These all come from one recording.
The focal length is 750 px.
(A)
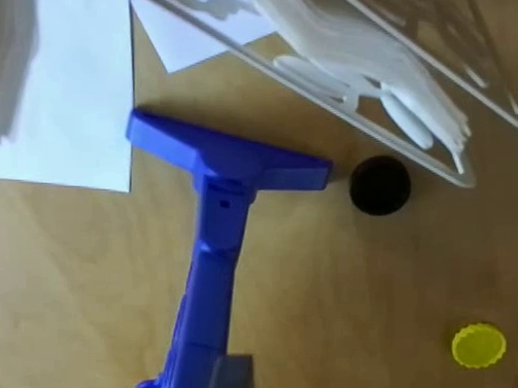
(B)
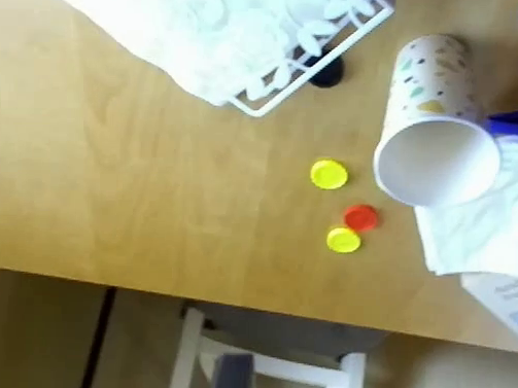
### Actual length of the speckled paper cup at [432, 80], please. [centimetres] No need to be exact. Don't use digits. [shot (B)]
Thirteen centimetres

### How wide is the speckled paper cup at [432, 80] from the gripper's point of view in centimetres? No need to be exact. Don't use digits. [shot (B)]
Seven centimetres

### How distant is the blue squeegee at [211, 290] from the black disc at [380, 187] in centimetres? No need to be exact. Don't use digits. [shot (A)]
Thirteen centimetres

